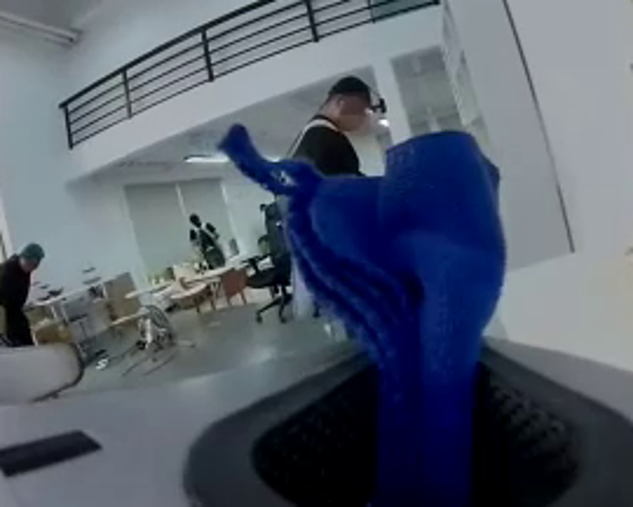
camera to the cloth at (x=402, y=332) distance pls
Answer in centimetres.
8.9 cm.

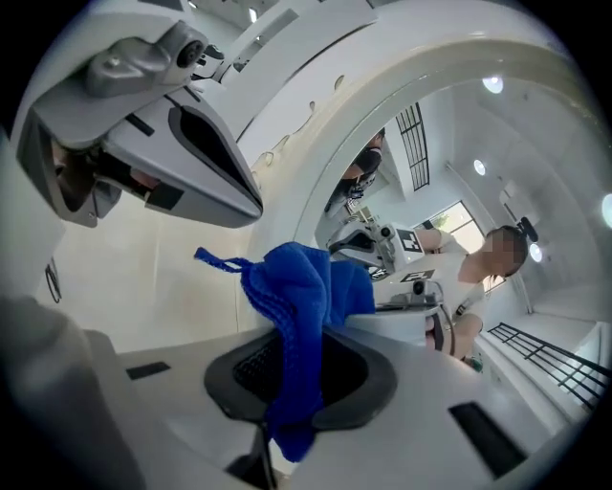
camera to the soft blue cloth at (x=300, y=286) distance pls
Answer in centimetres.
8.9 cm.

